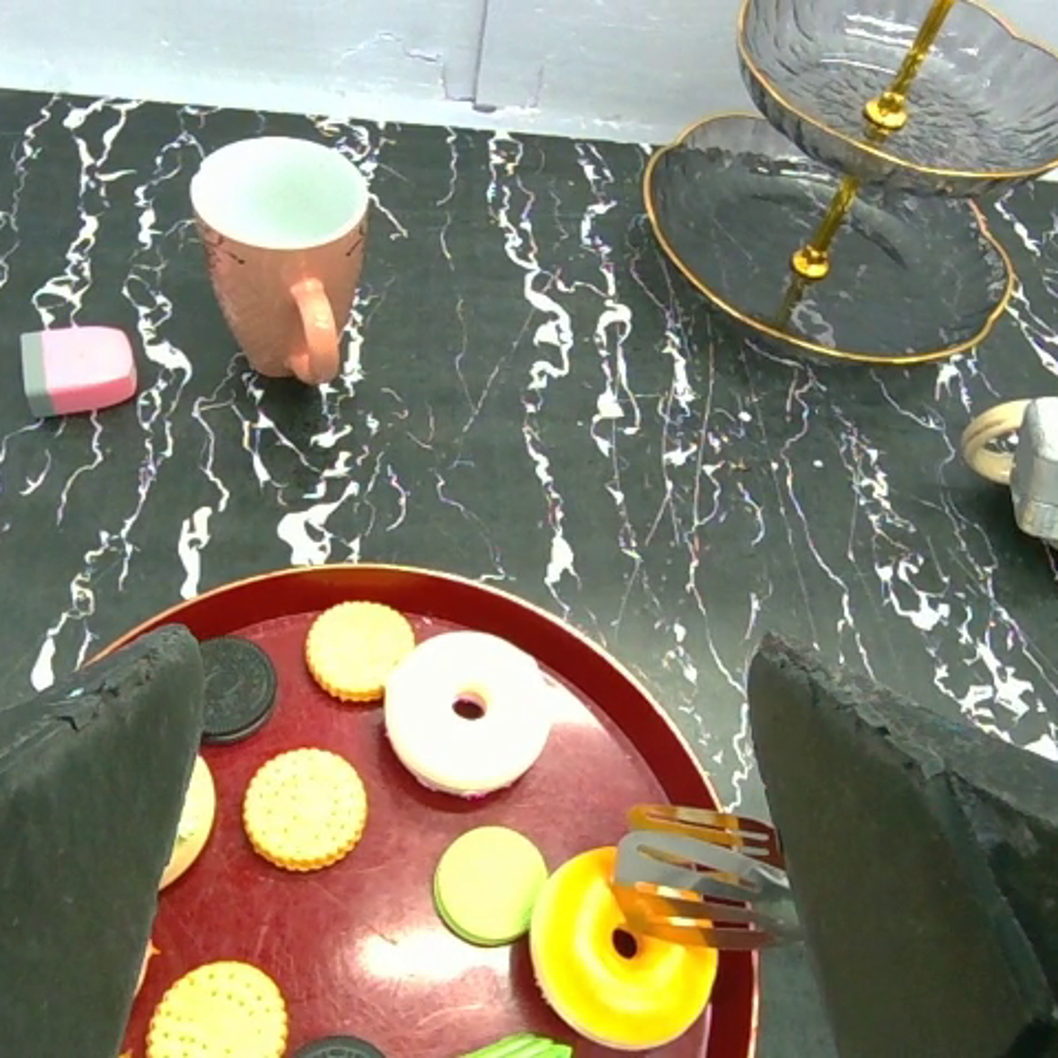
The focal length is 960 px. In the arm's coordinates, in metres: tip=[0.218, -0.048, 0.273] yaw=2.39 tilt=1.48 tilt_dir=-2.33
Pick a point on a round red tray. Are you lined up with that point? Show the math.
Round red tray: pixel (338, 931)
Where the gripper would land, going straight down: (385, 965)
Gap right in the image: about -0.019 m
Gap up in the image: about 0.011 m
Image right, in the arm's axes = (cos(yaw), sin(yaw)) = (cos(2.39), sin(2.39)) = (-0.731, 0.683)
Image up, in the arm's axes = (-sin(yaw), cos(yaw)) = (-0.683, -0.731)
Move = gap right * image right + gap up * image up = -0.019 * (-0.731, 0.683) + 0.011 * (-0.683, -0.731) = (0.006, -0.021) m
New position = tip + move = (0.218, -0.048) + (0.006, -0.021) = (0.224, -0.069) m
Distance to move = sqrt(0.006^2 + (-0.021)^2) = 0.022 m
Lined up (within 0.02 m)? 0.022 >= 0.02, so no
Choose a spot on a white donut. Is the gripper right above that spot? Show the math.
White donut: pixel (468, 693)
Where the gripper would land, going straight down: (385, 965)
Gap right in the image: about 0.028 m
Gap up in the image: about 0.104 m
Image right, in the arm's axes = (cos(yaw), sin(yaw)) = (cos(2.39), sin(2.39)) = (-0.731, 0.683)
Image up, in the arm's axes = (-sin(yaw), cos(yaw)) = (-0.683, -0.731)
Move = gap right * image right + gap up * image up = 0.028 * (-0.731, 0.683) + 0.104 * (-0.683, -0.731) = (-0.091, -0.057) m
New position = tip + move = (0.218, -0.048) + (-0.091, -0.057) = (0.127, -0.105) m
Distance to move = sqrt((-0.091)^2 + (-0.057)^2) = 0.107 m
Lined up (within 0.02 m)? 0.107 >= 0.02, so no
